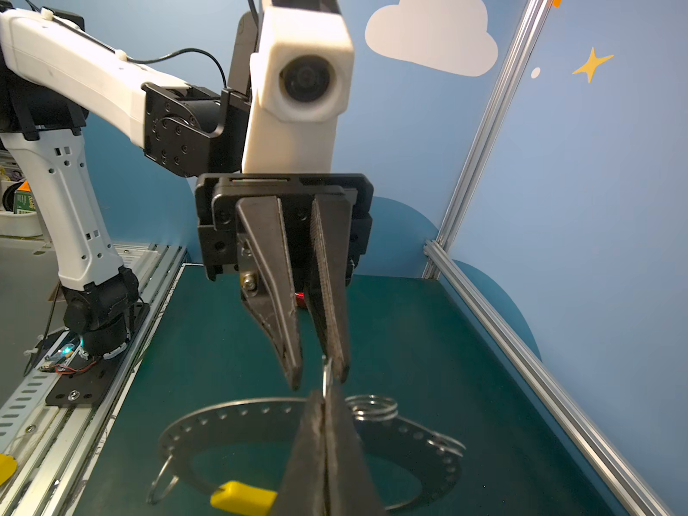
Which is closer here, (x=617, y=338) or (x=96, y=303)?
(x=96, y=303)

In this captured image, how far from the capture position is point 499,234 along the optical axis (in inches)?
28.12

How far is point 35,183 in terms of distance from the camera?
301 millimetres

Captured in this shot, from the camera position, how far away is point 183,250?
0.742m

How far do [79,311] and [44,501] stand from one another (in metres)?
0.202

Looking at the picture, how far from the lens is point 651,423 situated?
1.502ft

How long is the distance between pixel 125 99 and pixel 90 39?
0.085 metres

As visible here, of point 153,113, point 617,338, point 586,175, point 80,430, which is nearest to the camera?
point 153,113

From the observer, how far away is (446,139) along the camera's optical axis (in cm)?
74.7

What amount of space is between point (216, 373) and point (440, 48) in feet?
2.530

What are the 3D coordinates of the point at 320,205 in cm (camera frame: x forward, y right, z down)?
(14.7, -1.2, -2.6)

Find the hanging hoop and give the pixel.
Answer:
[217, 416]

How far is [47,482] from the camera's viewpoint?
1.090 feet

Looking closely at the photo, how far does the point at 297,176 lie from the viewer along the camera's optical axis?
0.568 ft

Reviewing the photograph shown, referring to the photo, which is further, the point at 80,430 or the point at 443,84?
the point at 443,84

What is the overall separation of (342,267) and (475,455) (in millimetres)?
509

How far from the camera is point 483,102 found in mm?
714

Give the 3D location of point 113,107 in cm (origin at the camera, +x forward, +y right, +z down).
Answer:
(22.3, -19.8, -12.1)
